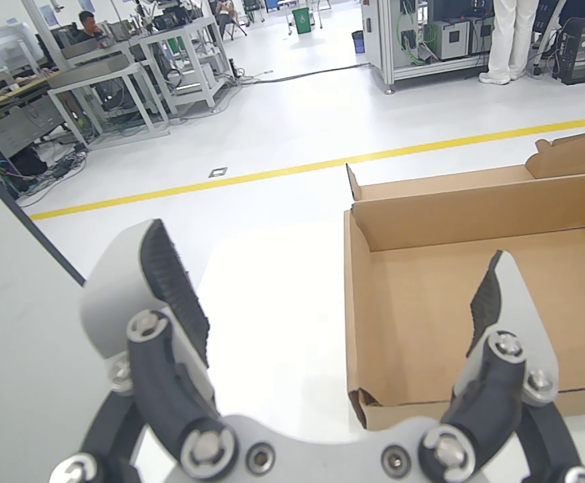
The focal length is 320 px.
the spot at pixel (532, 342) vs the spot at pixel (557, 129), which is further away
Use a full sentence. Between the spot at pixel (532, 342) and the spot at pixel (557, 129), the more distant from the lens is the spot at pixel (557, 129).
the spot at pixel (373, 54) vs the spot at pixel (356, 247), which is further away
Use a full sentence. Between the spot at pixel (373, 54) and the spot at pixel (356, 247), the more distant from the lens is the spot at pixel (373, 54).
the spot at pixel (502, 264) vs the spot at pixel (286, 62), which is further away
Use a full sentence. Between the spot at pixel (502, 264) and the spot at pixel (286, 62), the more distant from the lens is the spot at pixel (286, 62).
